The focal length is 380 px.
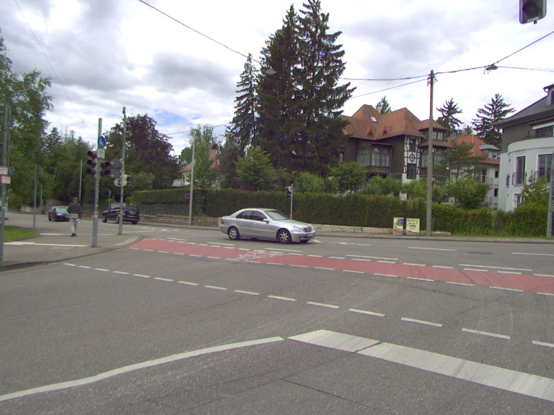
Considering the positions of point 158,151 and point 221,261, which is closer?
point 221,261

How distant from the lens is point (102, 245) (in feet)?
40.7

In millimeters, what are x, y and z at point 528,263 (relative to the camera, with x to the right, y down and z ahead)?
(6458, 1380, 10320)

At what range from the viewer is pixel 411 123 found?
177 feet

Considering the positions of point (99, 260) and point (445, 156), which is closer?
point (99, 260)

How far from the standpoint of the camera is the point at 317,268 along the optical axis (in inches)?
342

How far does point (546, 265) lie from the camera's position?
10.1 meters

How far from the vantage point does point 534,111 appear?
1419 inches

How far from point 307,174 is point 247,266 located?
2823cm

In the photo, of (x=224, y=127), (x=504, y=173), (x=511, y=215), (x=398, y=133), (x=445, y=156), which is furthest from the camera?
(x=224, y=127)

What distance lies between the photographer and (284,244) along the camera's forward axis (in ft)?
45.2

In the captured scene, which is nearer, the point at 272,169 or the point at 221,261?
the point at 221,261

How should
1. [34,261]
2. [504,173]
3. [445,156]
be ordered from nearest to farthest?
1. [34,261]
2. [504,173]
3. [445,156]

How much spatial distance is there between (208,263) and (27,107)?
55.5 feet

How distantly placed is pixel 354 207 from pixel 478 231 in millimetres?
7792

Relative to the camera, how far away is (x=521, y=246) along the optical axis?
581 inches

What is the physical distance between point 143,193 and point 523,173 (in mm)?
35916

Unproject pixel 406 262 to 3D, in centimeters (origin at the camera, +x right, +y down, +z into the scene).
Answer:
(322, 133, 985)

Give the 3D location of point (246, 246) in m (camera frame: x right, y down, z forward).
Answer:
(-1.06, 1.29, 13.15)

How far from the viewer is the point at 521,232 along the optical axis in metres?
24.4

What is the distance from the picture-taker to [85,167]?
12.4m

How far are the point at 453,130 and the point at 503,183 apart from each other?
46.5m

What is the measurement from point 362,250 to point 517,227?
16.9 m
